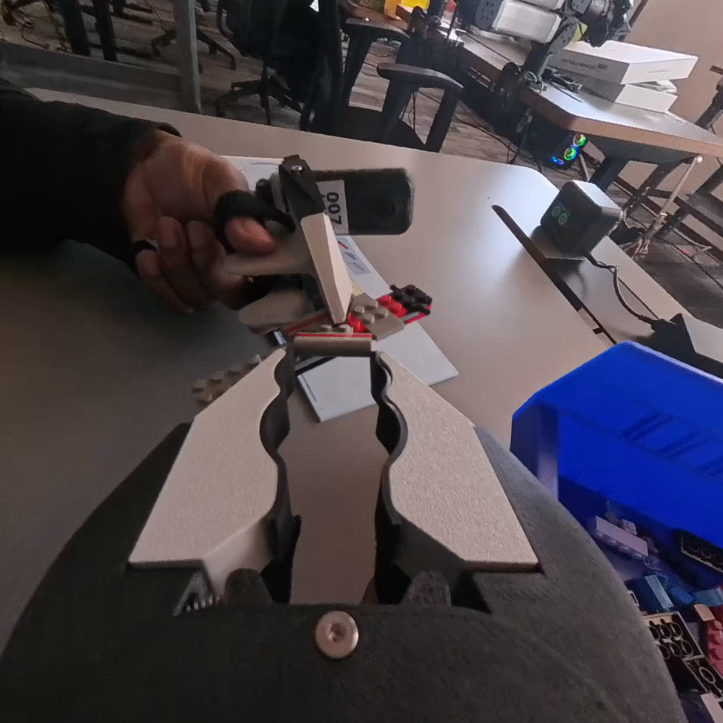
Query: Work out how far the table seen at <47, 399> is from the lego model seen at <377, 313>. (Unit: cm) Number only.
Result: 19.4
Query: Estimate the camera's range to the instruction booklet seen at <347, 385>. (Unit: cm) Number only.
Result: 25.8
Query: How much is the distance from the spot at <709, 487> to the instruction booklet seen at <347, 385>? (Unit: cm) Number only.
Result: 22.8
Query: Give me the depth of the spot at <580, 504>. (Unit: cm) Number only.
Result: 24.3
